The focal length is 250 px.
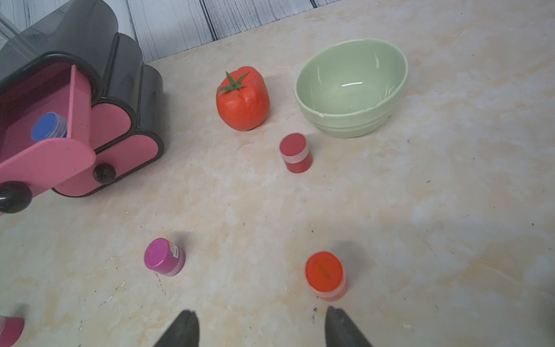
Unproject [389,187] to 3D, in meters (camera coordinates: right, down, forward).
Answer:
(0.111, 0.013, 0.256)

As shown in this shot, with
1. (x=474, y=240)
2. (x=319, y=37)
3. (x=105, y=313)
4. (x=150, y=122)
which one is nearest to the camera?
(x=474, y=240)

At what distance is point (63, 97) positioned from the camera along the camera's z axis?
0.289 m

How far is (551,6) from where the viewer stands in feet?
1.009

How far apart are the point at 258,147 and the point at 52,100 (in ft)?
0.874

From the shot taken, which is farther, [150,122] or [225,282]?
[150,122]

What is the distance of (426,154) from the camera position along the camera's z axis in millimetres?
262

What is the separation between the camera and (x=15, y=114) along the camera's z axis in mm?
306

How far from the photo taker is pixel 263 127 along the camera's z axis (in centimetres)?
35.1

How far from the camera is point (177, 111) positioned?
43.8cm

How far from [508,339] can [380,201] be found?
0.398 ft

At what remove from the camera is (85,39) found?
0.303m

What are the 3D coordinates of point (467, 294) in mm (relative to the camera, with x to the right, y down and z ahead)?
(143, 85, 198)

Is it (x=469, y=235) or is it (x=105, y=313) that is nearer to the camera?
(x=469, y=235)

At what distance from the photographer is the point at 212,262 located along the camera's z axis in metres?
0.272

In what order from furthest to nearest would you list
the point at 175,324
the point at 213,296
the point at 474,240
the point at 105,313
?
the point at 105,313 > the point at 213,296 > the point at 474,240 > the point at 175,324

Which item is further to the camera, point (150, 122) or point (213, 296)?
point (150, 122)

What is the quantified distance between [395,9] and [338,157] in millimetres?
266

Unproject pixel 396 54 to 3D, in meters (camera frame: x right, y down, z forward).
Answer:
(0.121, -0.113, 0.261)

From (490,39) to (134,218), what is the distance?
1.637ft

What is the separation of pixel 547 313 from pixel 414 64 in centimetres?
26.2

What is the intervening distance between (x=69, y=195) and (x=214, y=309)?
29.3 centimetres

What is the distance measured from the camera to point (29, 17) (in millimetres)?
568
